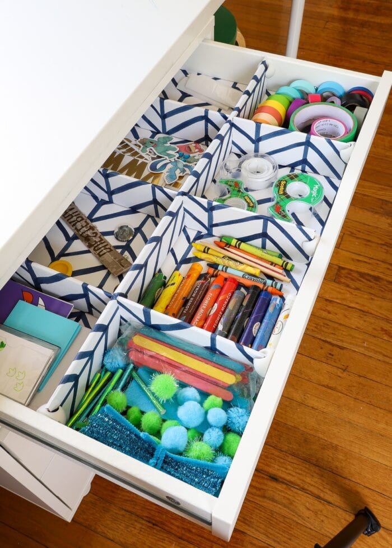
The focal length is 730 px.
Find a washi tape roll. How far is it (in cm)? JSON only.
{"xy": [324, 112], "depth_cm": 95.3}
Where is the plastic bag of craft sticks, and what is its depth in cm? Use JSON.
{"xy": [180, 372], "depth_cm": 75.5}
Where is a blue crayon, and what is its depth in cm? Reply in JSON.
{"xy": [255, 319], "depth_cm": 79.8}
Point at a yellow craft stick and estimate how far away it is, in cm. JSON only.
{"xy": [185, 359], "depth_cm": 75.8}
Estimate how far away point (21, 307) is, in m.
0.799
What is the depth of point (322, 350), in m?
1.157
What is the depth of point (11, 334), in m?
0.768
